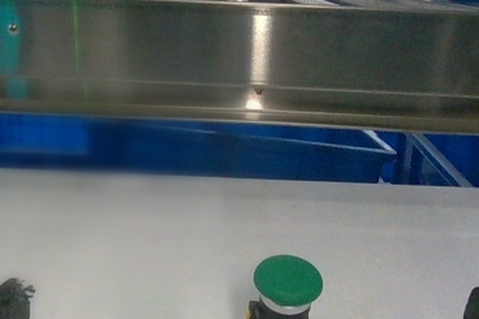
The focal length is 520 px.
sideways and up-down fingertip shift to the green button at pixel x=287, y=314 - Right 41 mm, down 144 mm.
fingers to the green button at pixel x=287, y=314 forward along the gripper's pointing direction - 143 mm.
